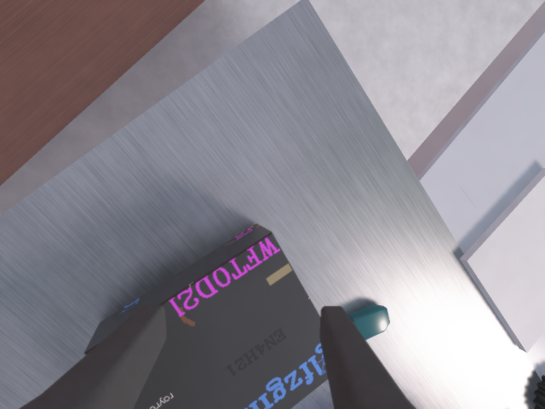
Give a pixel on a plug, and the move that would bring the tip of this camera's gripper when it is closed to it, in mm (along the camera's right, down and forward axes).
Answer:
(371,320), offset (73, 35, 97)

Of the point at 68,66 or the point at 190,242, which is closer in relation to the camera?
the point at 190,242

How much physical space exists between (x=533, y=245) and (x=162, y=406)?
0.276 m

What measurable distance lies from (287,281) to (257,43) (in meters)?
0.129

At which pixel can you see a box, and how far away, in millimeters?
[232,331], 152 millimeters

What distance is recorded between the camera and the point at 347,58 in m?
0.891

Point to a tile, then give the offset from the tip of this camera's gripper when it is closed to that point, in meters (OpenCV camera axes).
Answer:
(514, 265), offset (0.192, 0.007, 0.134)

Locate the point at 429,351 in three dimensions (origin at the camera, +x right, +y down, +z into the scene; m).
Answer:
(0.114, 0.106, 0.230)

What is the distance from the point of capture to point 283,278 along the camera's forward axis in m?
0.158

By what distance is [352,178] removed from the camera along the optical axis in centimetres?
20.0

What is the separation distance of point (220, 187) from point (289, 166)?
0.139ft

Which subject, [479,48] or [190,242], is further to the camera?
[479,48]

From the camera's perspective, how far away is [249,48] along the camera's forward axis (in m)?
0.175

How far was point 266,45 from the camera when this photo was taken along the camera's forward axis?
0.178 meters

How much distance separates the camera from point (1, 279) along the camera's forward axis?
0.150 meters

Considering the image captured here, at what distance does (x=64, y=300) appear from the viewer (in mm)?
159

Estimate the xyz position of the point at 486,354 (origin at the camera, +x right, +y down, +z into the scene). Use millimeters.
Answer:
(167, 117, 247)

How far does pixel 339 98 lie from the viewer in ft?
0.634

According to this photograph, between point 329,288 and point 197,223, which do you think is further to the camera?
point 329,288

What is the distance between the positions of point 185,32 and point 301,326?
796 millimetres
